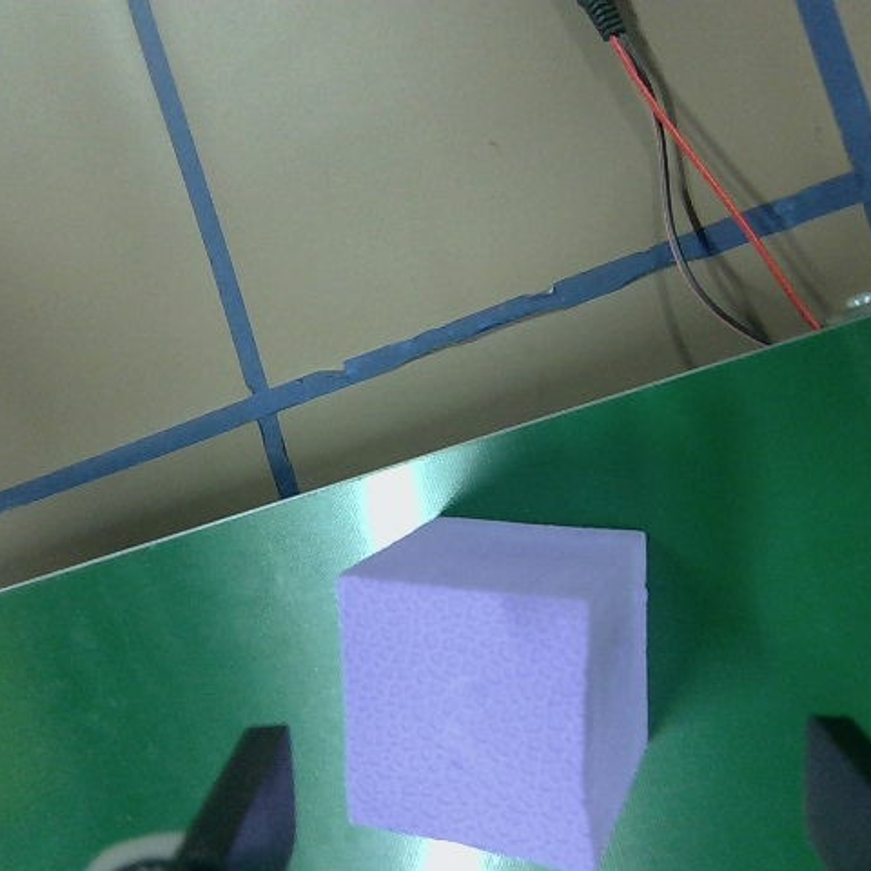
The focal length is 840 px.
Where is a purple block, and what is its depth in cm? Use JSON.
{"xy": [496, 715], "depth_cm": 18.4}
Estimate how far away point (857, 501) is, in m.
0.20
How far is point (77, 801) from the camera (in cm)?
30.7
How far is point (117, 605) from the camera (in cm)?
29.1
